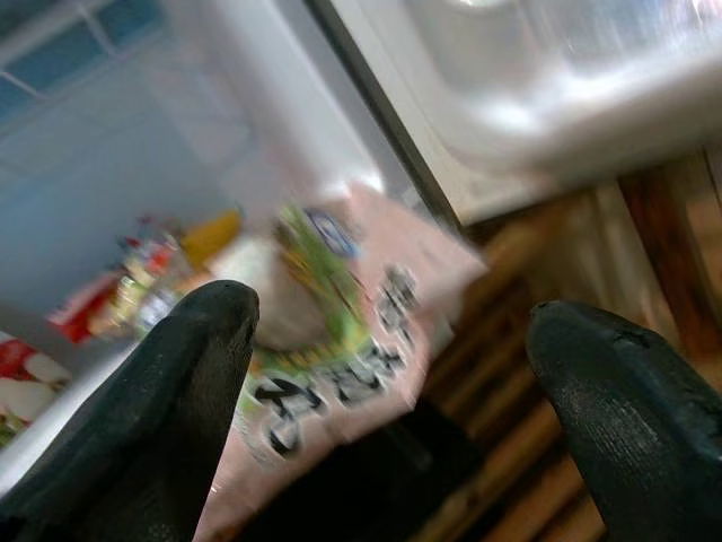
Query: If I'm looking through this camera, how far away is the point at column 558, row 361? A rough figure will do. Reply in plain English.
Result: I'd estimate 89 millimetres.
Query: What's the distance from my viewpoint to the point at column 499, row 185? A rough figure will do. Reply in plain English.
Result: Depth: 195 millimetres.
Query: Let me check the distance from the point at column 272, row 54 to the point at column 476, row 199. A rough figure will do. Reply in plain English.
Result: It's about 148 millimetres.
Query: Find the distance between the point at column 163, row 104 and the camera. A rough figure will do. Reply in plain English.
Result: Estimated at 394 millimetres.
Query: Can you tell me which is farther away, the point at column 476, row 199 or the point at column 332, row 370? Reply in plain English.
Result: That's the point at column 476, row 199.
Query: distance from camera to the point at column 272, row 54? A rough figure will do. Reply in plain English.
Result: The point at column 272, row 54 sits about 262 millimetres away.
Query: depth from camera for the point at column 314, row 153
A rough figure will do. Reply in plain English.
Result: The camera is 316 millimetres from the point at column 314, row 153.
Query: If you measured straight from the point at column 163, row 104 to the point at column 558, row 361 with a ruler, what would you get? A rough figure will do. Reply in plain English.
Result: 403 millimetres or so.
